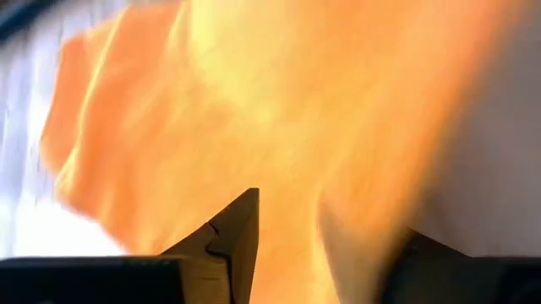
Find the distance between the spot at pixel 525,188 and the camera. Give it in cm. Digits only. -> 12
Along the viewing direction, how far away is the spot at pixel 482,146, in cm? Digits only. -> 13
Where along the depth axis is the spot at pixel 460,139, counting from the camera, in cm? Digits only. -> 13
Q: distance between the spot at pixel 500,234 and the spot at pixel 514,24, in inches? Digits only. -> 4
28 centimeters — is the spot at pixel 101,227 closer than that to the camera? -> yes
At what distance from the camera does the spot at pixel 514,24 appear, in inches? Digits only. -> 5
